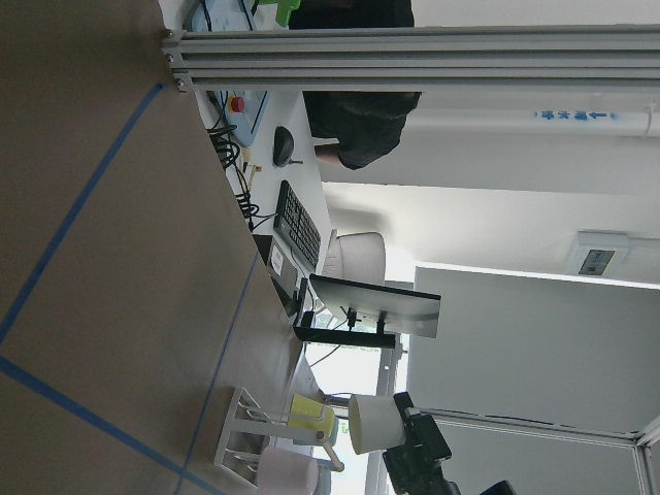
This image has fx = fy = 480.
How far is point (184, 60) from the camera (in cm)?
56.5
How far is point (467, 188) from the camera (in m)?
2.38
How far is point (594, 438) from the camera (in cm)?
133.7
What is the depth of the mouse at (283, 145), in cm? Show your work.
True span ≈ 10.1 cm
Edge pixels: (283, 127), (283, 166)
Apparent span = 166 − 127 = 39 px
Distance = focal length × true span / apparent span = 480 × 10.1 / 39 = 124.3 cm
